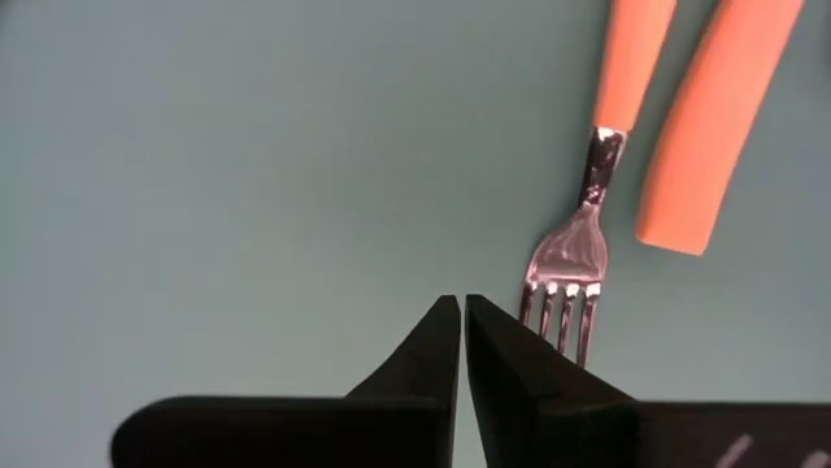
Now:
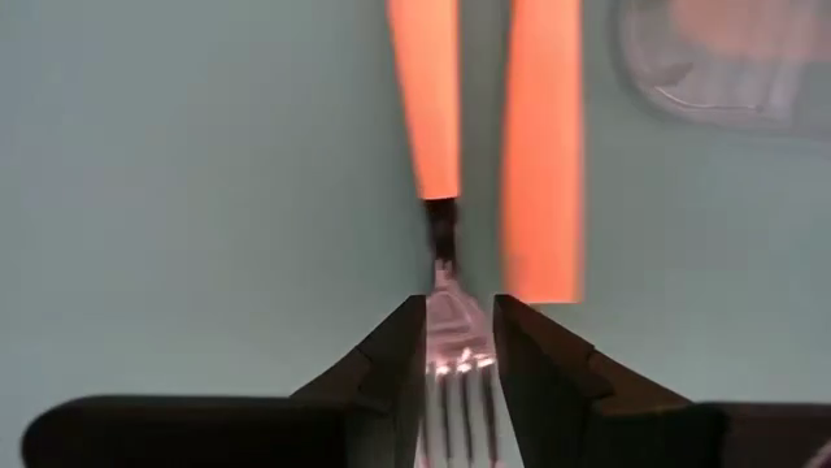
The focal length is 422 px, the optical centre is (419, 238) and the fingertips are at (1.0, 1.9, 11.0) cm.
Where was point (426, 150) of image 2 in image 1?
[614, 86]
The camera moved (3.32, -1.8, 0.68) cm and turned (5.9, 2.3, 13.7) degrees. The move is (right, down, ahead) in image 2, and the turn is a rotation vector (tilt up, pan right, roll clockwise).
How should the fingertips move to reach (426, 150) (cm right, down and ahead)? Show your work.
In image 1: (614, 86)
Lens distortion: small
Without the rotation = (614, 86) rotated by (-5.9, -2.3, -13.7) degrees = (553, 98)
Shift in x = 553 - 426 = 127 px
Pixels from centre = 553 - 419 = 134 px
Depth = (focal length * move right - pixels from centre * move ahead) / shift = (422 * 3.32 - 134 * 0.68) / 127 = (1401.04 - 91.12) / 127 = 1309.92 / 127 = 10.3 cm
Right of the camera = (x - centre x) * depth / focal length = (426 - 419) * 10.3 / 422 = 0.2 cm
Down from the camera = (y - centre y) * depth / focal length = (150 - 238) * 10.3 / 422 = -2.1 cm
Offset = (right, down, depth) - fingertips = (0.2, -2.1, 10.3) - (1.0, 1.9, 11.0) = (-0.8, -4.0, -0.7) cm
Would closing now pinch that exact spot? no
